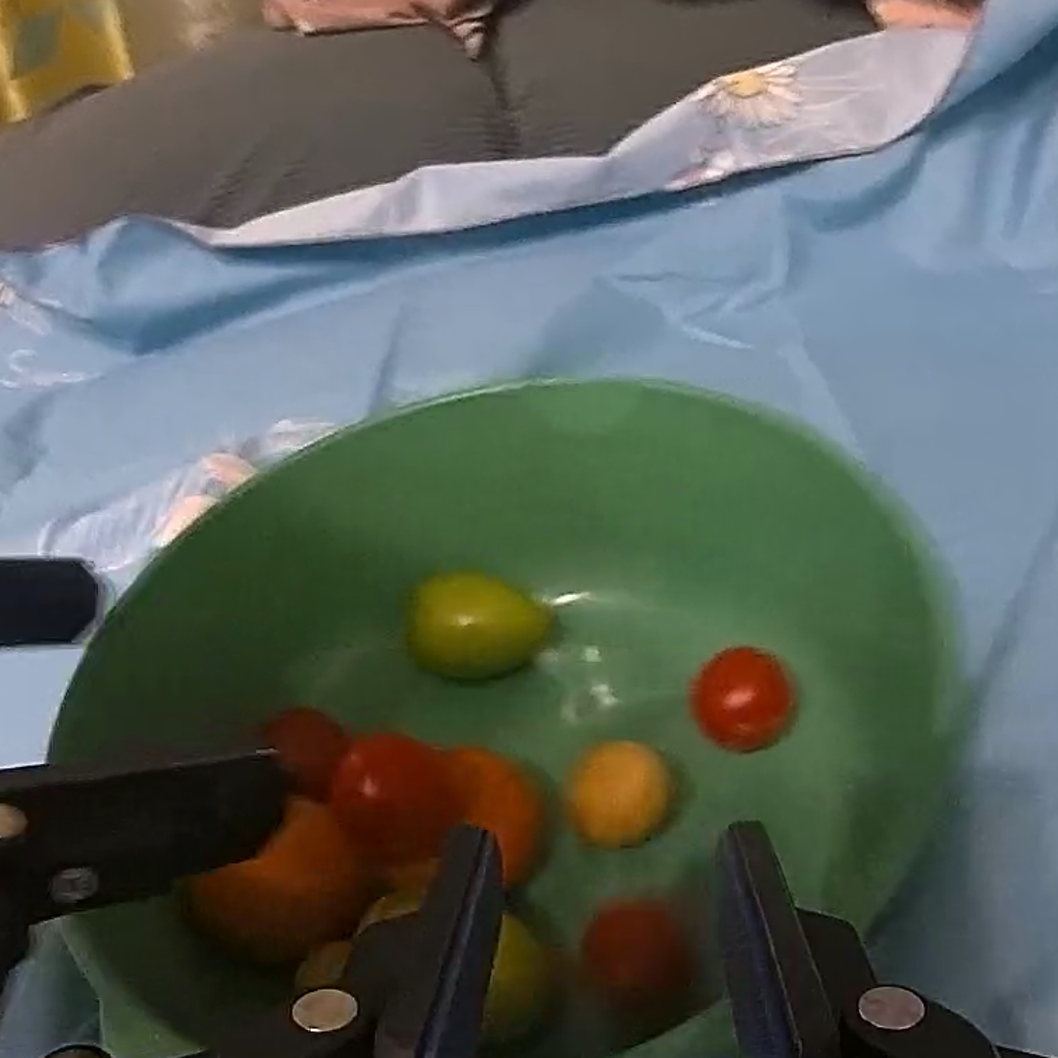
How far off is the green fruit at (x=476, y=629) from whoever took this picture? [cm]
Looks like 25.4cm.
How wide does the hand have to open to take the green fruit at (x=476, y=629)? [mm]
My estimate is 42mm.
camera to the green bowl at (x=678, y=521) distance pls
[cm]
25.0cm.
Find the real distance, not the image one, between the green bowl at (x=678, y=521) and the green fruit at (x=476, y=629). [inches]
I'd say 2.7in.
